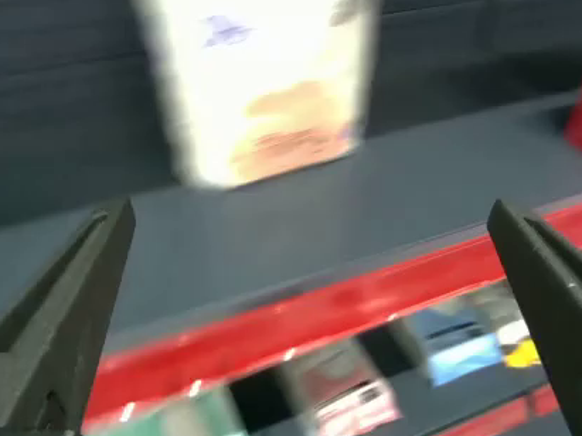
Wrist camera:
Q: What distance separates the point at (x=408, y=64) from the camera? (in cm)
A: around 54.9 centimetres
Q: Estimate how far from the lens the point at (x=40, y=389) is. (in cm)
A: around 7.6 centimetres
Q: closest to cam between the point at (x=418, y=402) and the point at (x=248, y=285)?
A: the point at (x=248, y=285)
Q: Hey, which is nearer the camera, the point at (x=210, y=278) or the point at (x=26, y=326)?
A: the point at (x=26, y=326)
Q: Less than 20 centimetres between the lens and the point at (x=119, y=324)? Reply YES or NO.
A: NO
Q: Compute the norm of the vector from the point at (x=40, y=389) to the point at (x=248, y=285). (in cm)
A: around 25.2 centimetres
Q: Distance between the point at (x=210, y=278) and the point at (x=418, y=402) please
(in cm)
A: around 49.7 centimetres
